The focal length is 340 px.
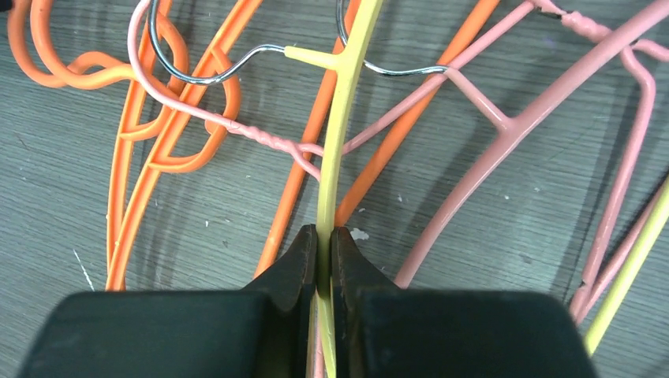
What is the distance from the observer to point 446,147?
148 mm

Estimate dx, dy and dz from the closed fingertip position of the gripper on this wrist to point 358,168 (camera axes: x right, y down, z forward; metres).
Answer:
(0.016, -0.030, 0.010)

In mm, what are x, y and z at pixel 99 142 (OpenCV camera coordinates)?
(-137, -30, 201)

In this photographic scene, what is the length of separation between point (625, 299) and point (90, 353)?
17.6 centimetres

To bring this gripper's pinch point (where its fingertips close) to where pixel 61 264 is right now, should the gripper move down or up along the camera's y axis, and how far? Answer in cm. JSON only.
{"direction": "down", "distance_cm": 2.9}

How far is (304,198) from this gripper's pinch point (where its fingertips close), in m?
0.03

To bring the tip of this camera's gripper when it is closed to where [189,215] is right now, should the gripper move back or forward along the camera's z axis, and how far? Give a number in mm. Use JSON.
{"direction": "forward", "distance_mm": 38}

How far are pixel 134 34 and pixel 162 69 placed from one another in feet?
0.08

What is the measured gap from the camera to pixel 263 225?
17.5 centimetres

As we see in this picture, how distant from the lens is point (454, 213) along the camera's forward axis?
0.15 metres

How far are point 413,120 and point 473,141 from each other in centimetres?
2.7

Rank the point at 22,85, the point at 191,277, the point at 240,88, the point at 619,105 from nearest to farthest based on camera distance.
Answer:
the point at 619,105
the point at 240,88
the point at 191,277
the point at 22,85

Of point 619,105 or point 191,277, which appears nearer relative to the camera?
point 619,105

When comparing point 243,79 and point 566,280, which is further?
point 243,79

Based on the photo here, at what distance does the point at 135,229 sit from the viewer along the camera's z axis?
0.569 ft

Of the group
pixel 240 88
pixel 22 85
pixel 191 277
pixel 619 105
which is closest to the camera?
pixel 619 105

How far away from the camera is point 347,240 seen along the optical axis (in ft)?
0.40

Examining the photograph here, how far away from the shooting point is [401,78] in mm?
150

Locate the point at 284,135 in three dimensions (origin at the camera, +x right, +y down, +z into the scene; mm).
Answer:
(-22, -28, 167)

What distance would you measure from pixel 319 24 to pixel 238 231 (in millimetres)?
110

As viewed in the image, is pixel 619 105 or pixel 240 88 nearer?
pixel 619 105

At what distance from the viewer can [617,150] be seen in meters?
0.13

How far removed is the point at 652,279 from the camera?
132 mm

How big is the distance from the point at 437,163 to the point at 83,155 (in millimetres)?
206

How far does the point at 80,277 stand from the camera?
0.21 meters

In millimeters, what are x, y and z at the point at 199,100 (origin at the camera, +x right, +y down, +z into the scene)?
(-65, -47, 170)

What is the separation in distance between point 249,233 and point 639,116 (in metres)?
0.17
